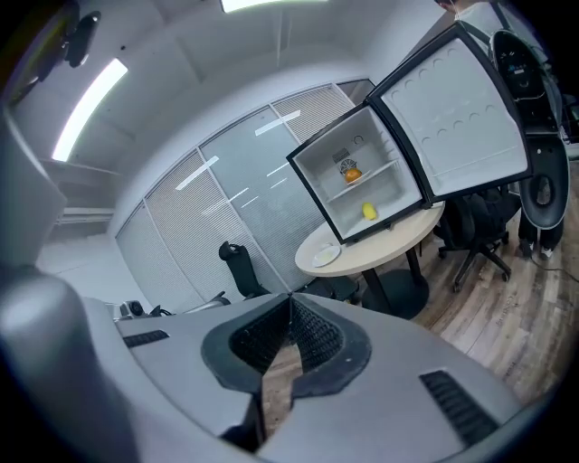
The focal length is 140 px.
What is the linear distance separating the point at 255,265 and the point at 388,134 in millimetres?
1665

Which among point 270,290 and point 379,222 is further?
point 270,290

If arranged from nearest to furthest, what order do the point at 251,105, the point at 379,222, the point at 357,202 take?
the point at 379,222 < the point at 357,202 < the point at 251,105

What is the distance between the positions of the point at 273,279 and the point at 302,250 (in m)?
0.911

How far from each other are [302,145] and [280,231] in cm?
117.8

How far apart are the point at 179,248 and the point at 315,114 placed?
101.47 inches

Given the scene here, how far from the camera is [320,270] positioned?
1.834 feet

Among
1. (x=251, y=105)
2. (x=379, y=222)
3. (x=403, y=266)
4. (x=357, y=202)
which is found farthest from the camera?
(x=251, y=105)

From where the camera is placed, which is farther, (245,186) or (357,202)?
(245,186)

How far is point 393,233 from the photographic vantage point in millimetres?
442

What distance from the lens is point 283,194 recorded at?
157.4cm

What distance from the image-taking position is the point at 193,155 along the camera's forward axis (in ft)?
4.732

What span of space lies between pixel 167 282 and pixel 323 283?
2.200 metres

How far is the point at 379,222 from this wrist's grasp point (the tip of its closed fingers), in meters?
0.542

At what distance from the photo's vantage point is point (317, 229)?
113.0cm

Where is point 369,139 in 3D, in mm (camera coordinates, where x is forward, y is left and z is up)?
(547, -387, 442)

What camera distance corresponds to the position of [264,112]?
57.74 inches

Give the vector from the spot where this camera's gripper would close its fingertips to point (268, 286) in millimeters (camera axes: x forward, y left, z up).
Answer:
(1531, 282, -671)

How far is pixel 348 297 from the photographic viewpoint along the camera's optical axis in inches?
41.03

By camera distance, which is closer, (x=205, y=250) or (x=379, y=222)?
(x=379, y=222)

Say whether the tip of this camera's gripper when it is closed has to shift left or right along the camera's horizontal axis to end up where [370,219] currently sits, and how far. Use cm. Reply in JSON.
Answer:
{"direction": "right", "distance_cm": 34.2}

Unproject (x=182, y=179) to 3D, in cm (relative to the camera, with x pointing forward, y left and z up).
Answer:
(145.9, 143.4, 65.6)

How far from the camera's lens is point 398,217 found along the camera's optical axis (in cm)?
46.5

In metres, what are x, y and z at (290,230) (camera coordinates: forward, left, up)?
(1.613, 0.003, -0.012)

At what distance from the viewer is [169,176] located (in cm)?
143.6

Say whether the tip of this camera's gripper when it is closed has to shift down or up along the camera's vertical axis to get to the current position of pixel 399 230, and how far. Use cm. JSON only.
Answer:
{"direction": "up", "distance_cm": 4.9}

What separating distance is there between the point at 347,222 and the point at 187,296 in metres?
2.243
